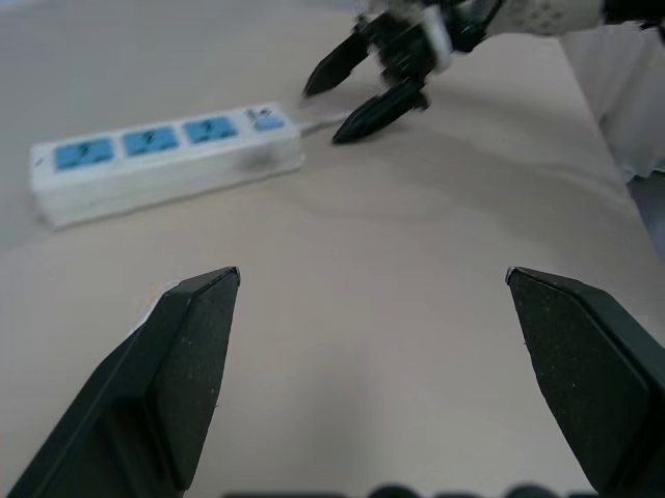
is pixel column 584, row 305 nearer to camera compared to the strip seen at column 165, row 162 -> yep
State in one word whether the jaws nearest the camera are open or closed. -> Open
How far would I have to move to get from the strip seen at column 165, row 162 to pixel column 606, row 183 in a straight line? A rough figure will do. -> 33 centimeters
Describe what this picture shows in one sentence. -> A white power strip with blue sockets lies on a pale surface, with a black two-fingered robot gripper near its cable and another pair of dark jaws in the foreground.
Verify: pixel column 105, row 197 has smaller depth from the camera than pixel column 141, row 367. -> nope
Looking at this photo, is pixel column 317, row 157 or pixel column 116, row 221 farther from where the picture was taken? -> pixel column 317, row 157
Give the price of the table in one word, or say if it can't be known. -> Unknown
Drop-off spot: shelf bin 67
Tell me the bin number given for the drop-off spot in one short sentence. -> The drop-off spot is shelf bin 67.
